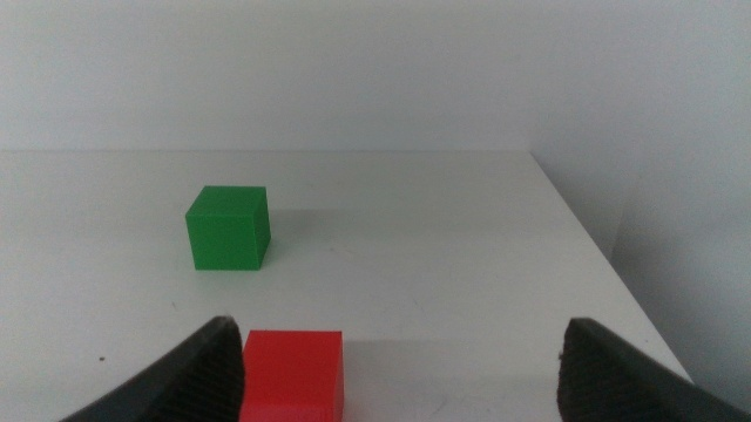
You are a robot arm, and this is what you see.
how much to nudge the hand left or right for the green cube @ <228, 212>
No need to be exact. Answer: 0.12 metres to the left
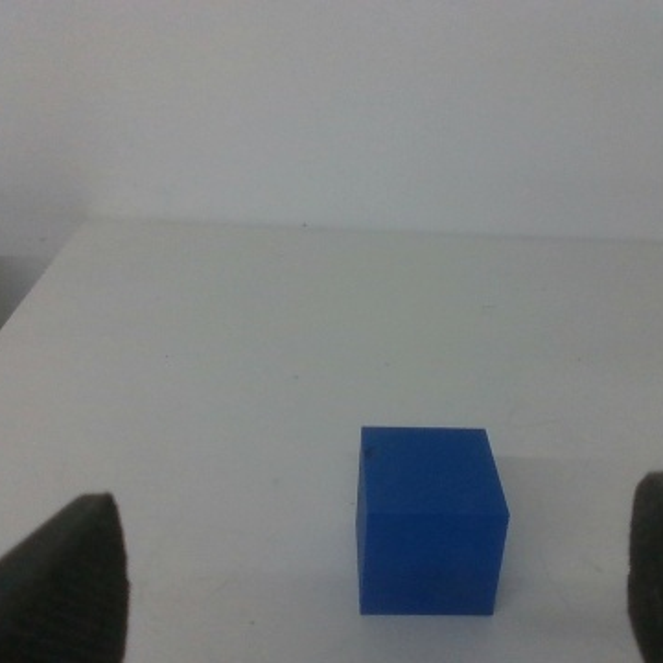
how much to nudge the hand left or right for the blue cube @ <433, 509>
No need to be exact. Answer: 0.02 metres to the right
